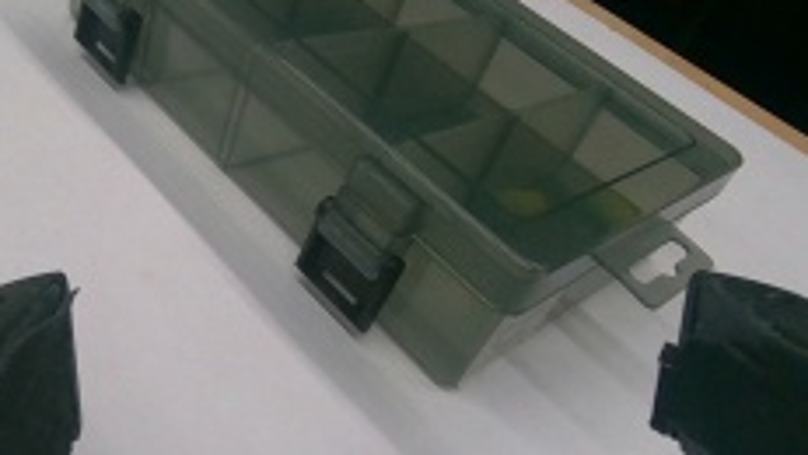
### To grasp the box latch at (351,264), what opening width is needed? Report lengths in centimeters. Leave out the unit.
2.6

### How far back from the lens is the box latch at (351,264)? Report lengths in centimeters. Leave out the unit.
18.8

